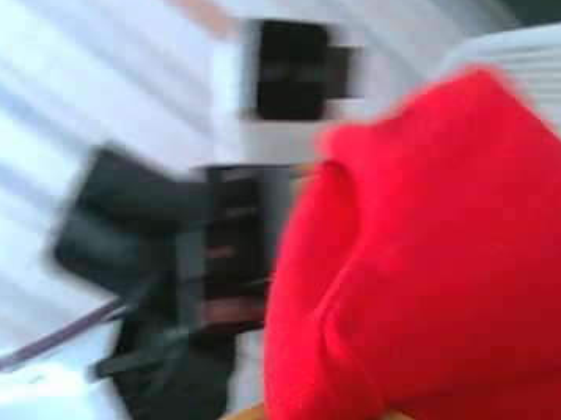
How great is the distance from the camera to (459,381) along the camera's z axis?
0.305 feet

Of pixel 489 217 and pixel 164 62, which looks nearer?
pixel 489 217

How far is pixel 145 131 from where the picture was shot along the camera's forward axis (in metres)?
0.770

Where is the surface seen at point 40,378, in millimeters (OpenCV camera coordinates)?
(-133, 93, 350)

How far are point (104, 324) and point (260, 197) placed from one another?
0.565 feet

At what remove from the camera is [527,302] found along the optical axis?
9.6 centimetres

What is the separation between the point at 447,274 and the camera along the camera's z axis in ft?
0.308

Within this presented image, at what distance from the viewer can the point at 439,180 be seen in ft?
0.342

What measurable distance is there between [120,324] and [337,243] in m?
0.282

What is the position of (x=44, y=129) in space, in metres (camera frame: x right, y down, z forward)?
(-0.276, -0.094, 0.739)

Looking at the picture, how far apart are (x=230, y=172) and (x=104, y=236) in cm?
9.1

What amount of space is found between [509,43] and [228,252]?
0.550 m

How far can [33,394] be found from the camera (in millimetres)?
345

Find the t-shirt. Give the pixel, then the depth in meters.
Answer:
[519, 287], 0.096 meters

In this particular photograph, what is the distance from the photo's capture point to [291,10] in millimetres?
795

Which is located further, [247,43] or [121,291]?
[121,291]

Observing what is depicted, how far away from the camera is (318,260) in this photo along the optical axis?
10.0cm

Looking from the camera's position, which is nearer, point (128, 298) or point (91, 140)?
point (128, 298)
